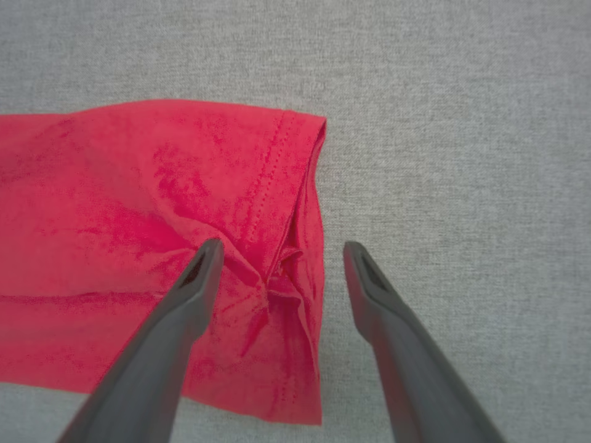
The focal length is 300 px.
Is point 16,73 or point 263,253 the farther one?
point 16,73

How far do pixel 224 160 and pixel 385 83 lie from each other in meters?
0.08

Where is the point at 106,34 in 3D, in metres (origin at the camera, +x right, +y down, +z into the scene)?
(-0.099, -0.099, 0.148)

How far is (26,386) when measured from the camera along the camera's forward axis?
0.15 m

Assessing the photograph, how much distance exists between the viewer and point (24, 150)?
132 mm

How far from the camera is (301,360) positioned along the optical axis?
5.31 inches

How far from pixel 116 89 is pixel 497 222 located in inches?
7.54

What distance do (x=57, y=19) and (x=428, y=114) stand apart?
0.20 m

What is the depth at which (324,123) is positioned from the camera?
13.6cm

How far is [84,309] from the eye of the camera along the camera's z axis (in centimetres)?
14.0

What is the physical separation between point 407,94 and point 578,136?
0.08 m

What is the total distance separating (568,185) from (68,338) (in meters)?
0.25

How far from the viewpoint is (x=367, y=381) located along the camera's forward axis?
0.452 feet

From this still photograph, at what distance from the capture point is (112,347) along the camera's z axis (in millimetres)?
139

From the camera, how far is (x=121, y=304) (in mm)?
139

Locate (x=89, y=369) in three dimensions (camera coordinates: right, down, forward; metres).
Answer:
(-0.103, 0.075, 0.141)

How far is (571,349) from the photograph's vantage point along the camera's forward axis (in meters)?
0.14

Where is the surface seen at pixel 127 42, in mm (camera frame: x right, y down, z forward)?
(-87, -93, 147)

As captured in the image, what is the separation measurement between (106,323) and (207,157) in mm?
96
